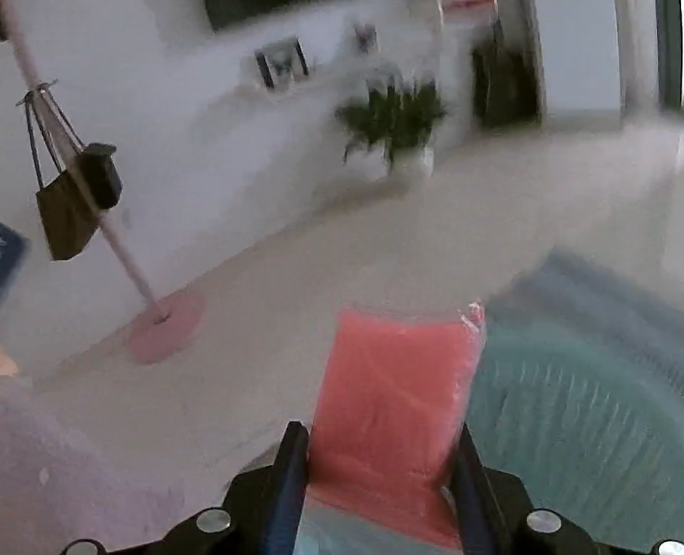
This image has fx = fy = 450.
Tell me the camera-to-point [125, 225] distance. I'd estimate 5 feet.
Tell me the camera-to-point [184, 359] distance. I'd estimate 4 feet.
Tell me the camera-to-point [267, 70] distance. I'd estimate 5 feet.
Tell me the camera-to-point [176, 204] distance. I'd estimate 5 feet.
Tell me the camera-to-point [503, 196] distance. I'd estimate 5 feet.
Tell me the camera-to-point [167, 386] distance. I'd estimate 4 feet.
